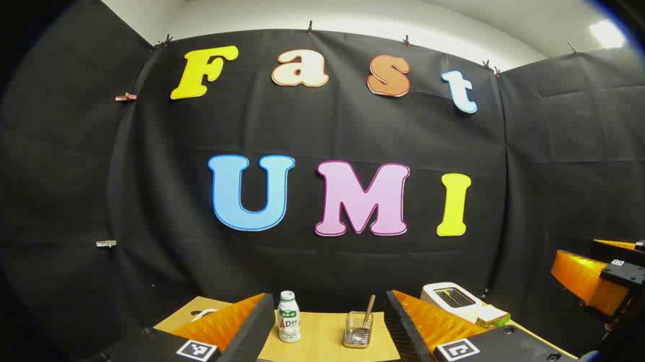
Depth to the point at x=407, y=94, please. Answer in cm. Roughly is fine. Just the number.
90

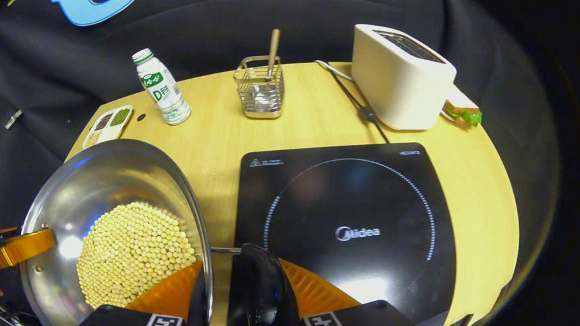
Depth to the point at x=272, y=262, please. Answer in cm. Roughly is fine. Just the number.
12

